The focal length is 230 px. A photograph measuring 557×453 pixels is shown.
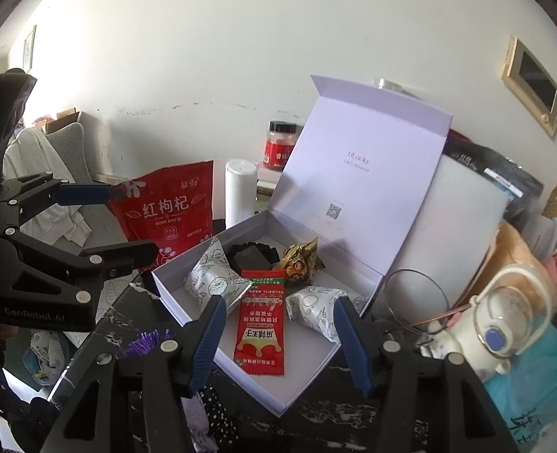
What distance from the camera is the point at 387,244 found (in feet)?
0.999

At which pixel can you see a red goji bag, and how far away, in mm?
(167, 207), 295 mm

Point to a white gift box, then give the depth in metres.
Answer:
[296,377], 0.230 metres

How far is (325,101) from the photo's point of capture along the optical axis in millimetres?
359

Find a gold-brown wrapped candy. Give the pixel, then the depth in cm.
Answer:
(300, 262), 29.9 cm

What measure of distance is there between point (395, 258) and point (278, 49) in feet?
1.617

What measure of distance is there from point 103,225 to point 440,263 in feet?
3.292

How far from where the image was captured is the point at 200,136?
0.594m

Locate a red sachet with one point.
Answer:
(260, 329)

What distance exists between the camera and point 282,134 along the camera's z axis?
1.571 feet

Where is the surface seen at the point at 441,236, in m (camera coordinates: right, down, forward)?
(0.226, 0.012, 0.268)

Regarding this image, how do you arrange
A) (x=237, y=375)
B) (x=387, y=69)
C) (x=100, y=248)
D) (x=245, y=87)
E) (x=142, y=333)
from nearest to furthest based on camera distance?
(x=100, y=248), (x=237, y=375), (x=142, y=333), (x=387, y=69), (x=245, y=87)

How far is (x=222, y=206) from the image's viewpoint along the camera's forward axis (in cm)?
47.5

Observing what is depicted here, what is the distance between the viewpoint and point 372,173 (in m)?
0.317

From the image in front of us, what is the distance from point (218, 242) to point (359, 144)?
0.253 meters

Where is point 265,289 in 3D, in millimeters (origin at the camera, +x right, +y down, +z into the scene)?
(-17, 80, 291)

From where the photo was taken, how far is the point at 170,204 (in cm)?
29.5

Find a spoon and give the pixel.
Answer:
(440, 315)

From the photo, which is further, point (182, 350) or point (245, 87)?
point (245, 87)

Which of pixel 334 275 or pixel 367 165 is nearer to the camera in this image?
pixel 367 165

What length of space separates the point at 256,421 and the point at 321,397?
0.263ft

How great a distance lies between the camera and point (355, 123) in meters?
0.332
